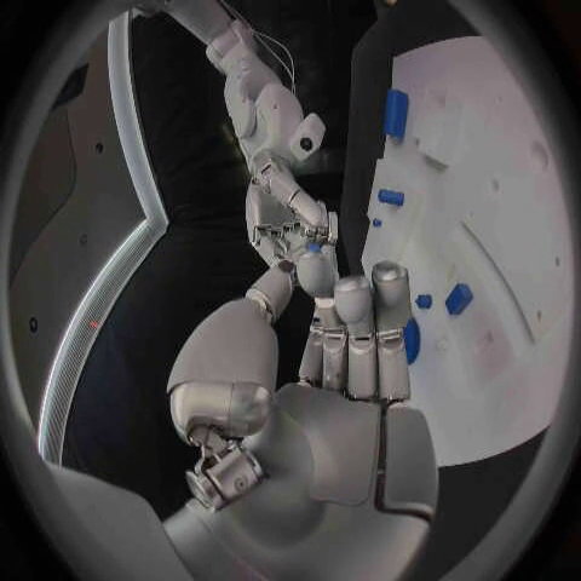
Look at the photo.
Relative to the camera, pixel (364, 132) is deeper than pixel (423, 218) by 0.164 metres.
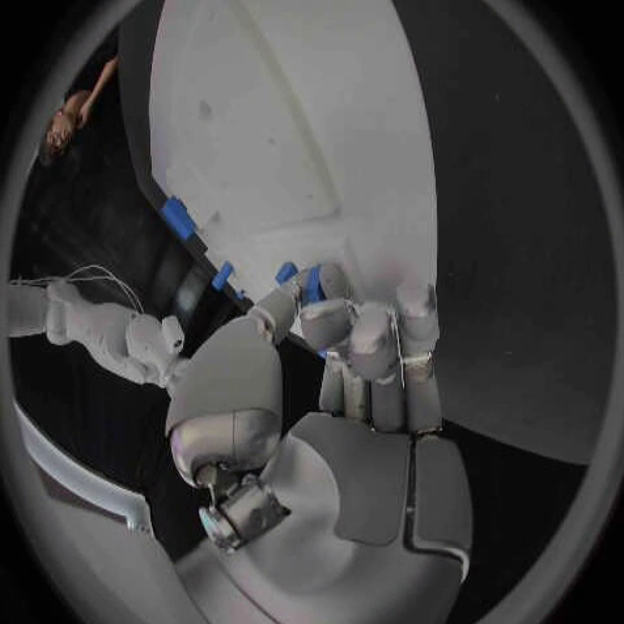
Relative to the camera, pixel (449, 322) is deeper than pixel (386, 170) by 0.040 metres.
